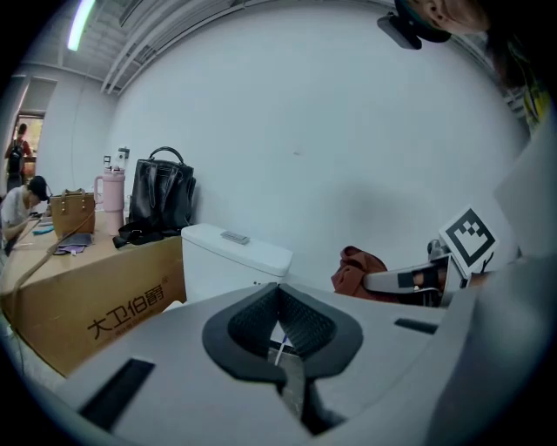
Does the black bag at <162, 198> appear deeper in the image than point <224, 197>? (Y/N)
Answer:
N.
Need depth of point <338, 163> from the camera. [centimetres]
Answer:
Around 42.7 centimetres.
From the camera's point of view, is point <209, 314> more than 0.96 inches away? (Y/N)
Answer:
Y.
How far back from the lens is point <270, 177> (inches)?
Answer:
Around 19.4 inches.
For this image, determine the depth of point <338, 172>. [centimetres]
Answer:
Around 43.2 centimetres.
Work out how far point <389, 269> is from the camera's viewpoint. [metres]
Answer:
Around 0.425 metres.
